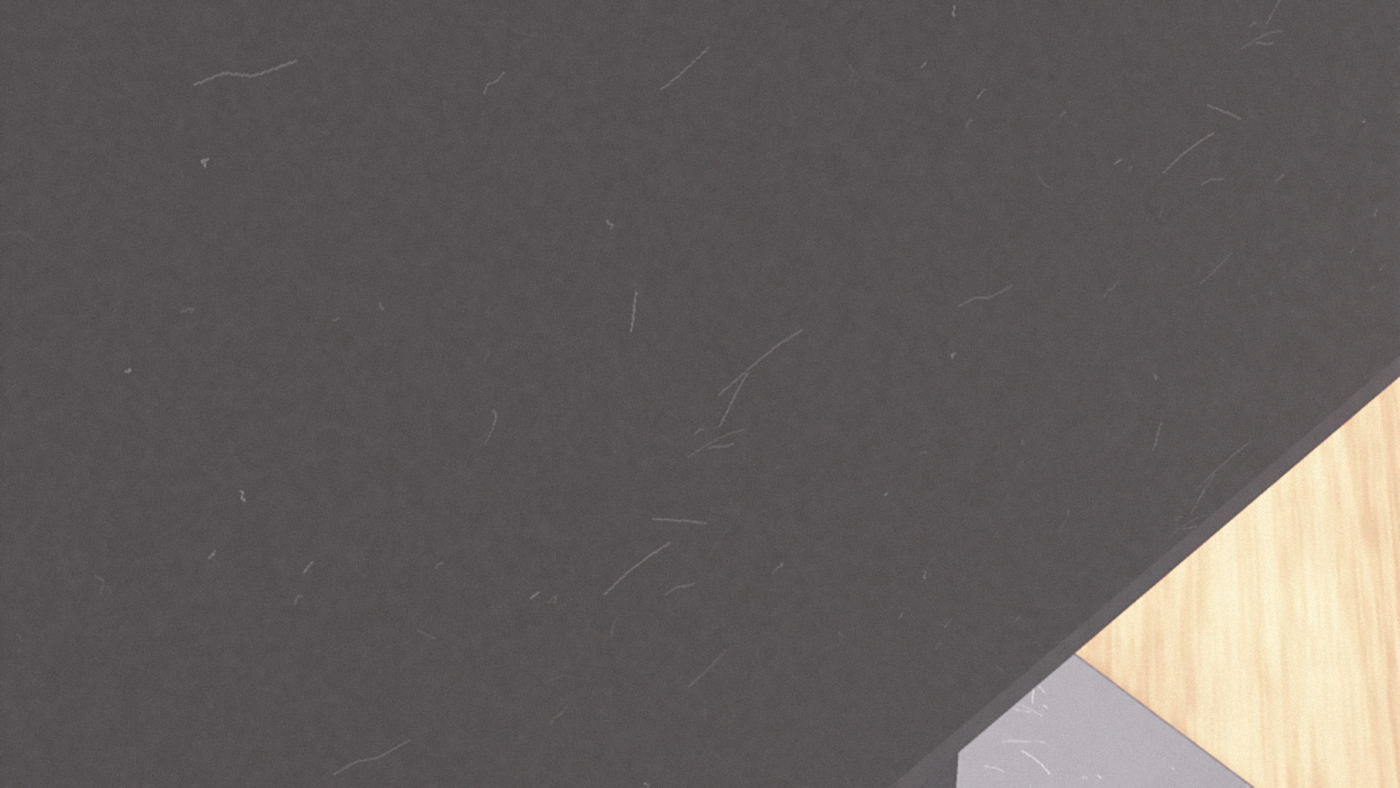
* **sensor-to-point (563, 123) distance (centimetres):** 43
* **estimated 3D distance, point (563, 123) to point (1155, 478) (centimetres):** 27
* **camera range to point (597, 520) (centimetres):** 50
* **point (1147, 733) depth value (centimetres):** 78
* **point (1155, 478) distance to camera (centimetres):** 67
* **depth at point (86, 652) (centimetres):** 42
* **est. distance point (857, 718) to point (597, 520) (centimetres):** 14
